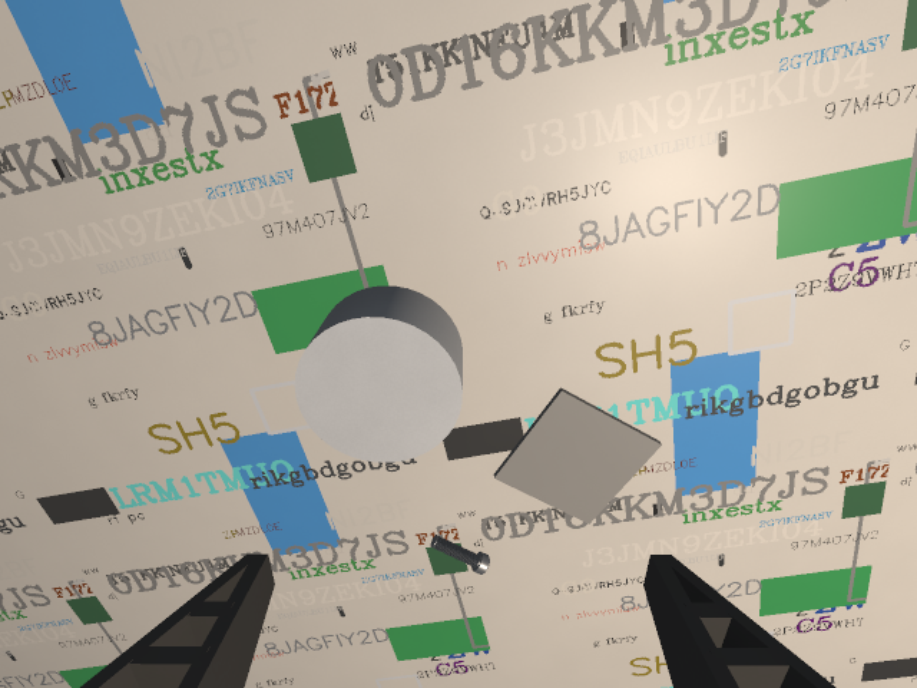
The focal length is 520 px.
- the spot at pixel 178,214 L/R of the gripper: left
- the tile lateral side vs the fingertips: right
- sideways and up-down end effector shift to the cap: 0.025 m to the left; 0.009 m up
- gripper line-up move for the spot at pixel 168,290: 0.107 m to the left; 0.027 m up
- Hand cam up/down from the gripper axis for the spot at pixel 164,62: up
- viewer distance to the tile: 0.218 m
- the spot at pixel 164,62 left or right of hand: left
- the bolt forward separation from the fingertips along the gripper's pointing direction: 0.091 m
